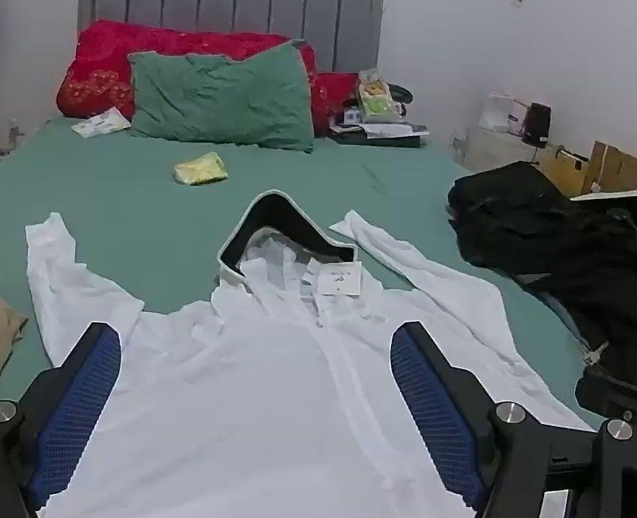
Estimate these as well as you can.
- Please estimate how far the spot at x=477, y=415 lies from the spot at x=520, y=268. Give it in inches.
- Approximately 28.2in.
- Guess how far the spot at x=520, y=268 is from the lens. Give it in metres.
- About 0.714m.
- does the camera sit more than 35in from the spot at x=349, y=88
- Yes
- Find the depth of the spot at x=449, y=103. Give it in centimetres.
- Its depth is about 223.7cm.
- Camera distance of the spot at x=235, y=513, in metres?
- Approximately 0.300m.
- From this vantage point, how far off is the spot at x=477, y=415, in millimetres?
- About 83mm.
